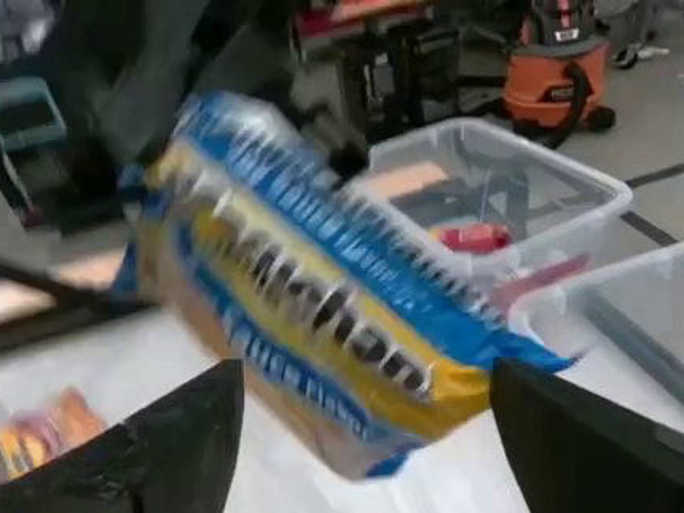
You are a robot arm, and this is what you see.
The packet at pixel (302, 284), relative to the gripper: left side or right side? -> It's left for the packet at pixel (302, 284).
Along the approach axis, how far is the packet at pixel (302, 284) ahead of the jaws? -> Close to 0.022 m.
